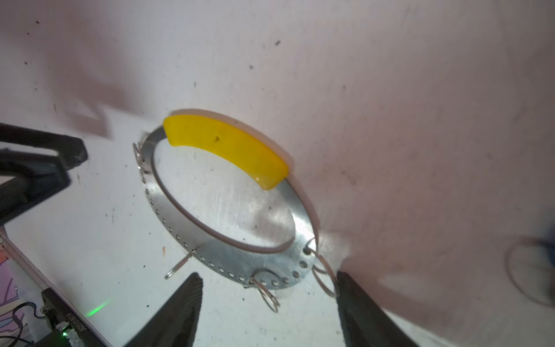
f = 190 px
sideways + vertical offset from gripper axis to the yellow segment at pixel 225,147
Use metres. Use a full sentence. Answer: The alignment correction needed for the yellow segment at pixel 225,147 in gripper coordinates is 0.021 metres left and 0.052 metres up.
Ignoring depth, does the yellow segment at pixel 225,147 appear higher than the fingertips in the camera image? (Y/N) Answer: Y.
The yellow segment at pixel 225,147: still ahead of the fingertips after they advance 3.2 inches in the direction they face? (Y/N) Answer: N
